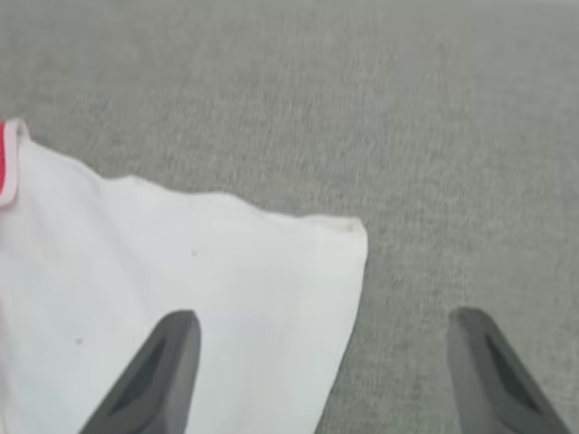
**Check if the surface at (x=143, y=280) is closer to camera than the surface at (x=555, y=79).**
yes

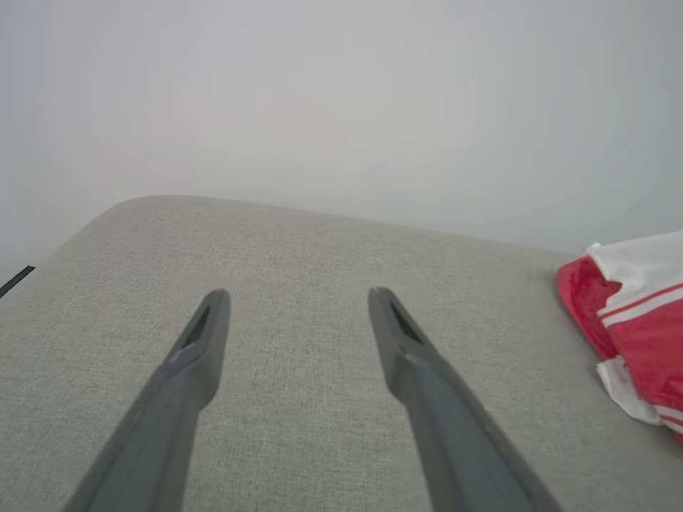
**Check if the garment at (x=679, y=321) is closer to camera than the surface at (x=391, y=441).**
no

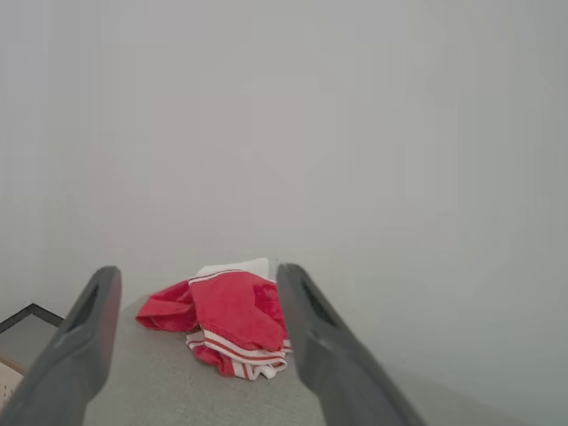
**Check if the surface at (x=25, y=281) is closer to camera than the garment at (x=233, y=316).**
no

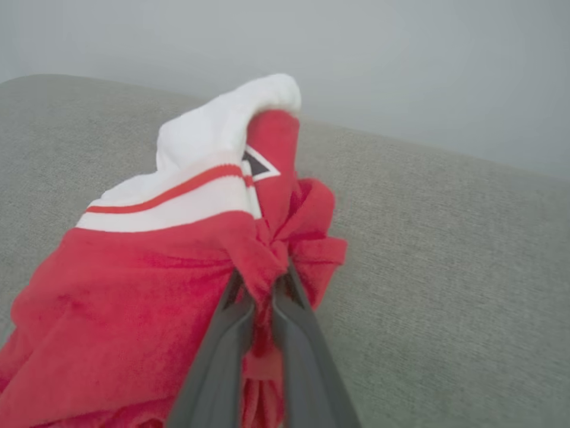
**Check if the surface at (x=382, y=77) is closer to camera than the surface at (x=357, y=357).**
no

